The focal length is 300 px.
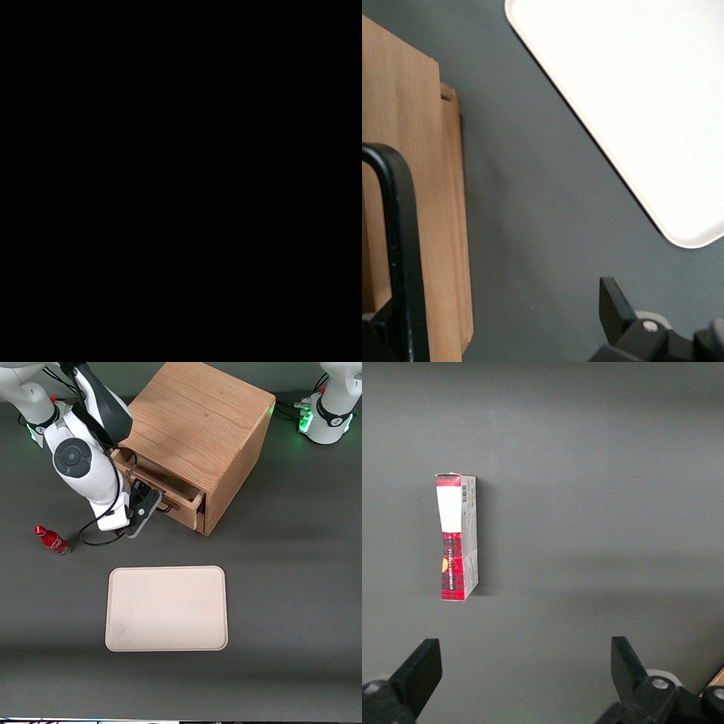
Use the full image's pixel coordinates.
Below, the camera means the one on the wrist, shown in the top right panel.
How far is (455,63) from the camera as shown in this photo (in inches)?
15.19

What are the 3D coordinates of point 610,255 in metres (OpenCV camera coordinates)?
(0.086, 0.096, 0.384)

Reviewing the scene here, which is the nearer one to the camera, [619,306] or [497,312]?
[619,306]

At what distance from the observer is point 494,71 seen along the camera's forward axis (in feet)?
1.245

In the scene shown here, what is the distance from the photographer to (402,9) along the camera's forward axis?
1.272ft

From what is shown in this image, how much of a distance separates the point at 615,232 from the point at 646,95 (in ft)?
0.564

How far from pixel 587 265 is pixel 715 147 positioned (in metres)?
0.210

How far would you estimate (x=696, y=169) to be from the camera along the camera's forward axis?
1.174ft

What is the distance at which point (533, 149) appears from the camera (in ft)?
1.259

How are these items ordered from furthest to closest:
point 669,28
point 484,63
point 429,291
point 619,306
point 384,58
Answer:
point 484,63 → point 669,28 → point 429,291 → point 384,58 → point 619,306

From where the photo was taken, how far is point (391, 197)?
0.111 meters

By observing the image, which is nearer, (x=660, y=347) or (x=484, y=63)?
(x=660, y=347)

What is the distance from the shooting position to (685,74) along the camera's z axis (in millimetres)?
348

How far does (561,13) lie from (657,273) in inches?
13.47

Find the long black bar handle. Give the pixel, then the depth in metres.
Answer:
(402, 243), 0.111 metres

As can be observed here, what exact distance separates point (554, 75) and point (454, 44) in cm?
14.1

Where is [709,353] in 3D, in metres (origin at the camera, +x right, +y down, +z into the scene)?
(0.048, 0.050, 0.087)

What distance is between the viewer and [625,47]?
1.160 ft
